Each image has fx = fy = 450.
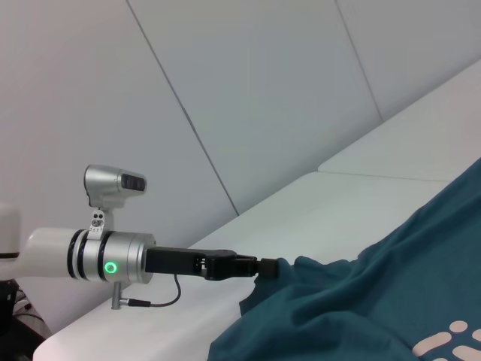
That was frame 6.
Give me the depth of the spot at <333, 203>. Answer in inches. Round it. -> 29 inches, roughly.
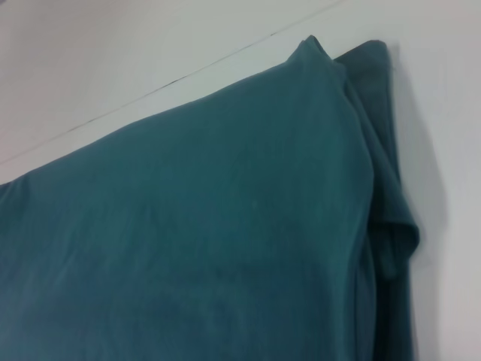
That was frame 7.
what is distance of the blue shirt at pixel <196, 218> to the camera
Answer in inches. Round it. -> 12 inches or so.
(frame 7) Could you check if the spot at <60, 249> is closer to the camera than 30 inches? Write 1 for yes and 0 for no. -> 1
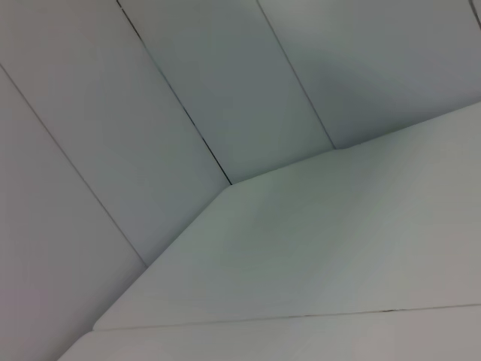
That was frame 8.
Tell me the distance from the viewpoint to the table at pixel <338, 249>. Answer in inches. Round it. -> I'd estimate 28 inches.
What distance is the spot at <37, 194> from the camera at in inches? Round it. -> 39 inches.
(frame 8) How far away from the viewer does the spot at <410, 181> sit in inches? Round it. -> Around 30 inches.
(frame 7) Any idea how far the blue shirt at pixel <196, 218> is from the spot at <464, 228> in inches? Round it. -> Approximately 7 inches.
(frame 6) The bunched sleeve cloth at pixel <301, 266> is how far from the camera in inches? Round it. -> It's roughly 21 inches from the lens.
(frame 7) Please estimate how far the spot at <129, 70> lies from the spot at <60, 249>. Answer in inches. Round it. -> ~9 inches
